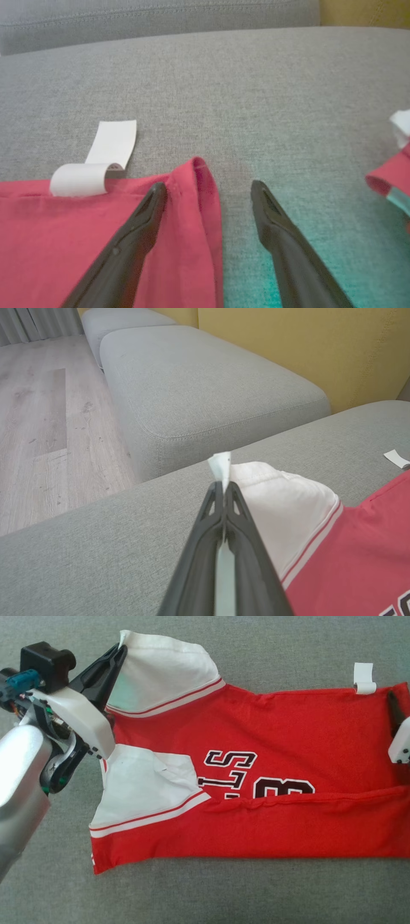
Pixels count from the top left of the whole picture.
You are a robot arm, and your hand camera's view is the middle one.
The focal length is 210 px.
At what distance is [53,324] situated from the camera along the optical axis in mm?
2564

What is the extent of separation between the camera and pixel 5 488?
791 mm

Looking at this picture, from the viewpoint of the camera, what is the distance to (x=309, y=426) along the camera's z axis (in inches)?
15.79

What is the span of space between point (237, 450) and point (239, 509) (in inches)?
10.69

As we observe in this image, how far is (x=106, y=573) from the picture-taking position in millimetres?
195

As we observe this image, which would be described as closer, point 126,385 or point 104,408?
point 126,385

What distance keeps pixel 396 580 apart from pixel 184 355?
0.78m

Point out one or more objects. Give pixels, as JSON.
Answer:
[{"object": "garment", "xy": [291, 509]}]

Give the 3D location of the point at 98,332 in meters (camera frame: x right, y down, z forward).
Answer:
(-0.635, -0.774, 1.310)

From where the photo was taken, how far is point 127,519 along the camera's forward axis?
24.5 cm

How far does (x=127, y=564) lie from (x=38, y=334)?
3401 mm

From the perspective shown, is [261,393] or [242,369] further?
[242,369]

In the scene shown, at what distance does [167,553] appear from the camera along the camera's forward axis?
204 millimetres

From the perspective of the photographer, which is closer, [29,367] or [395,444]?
[395,444]

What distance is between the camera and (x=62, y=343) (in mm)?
2370

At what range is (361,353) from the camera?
0.54 m

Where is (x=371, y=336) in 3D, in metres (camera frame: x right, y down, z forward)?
(0.435, -0.329, 0.506)
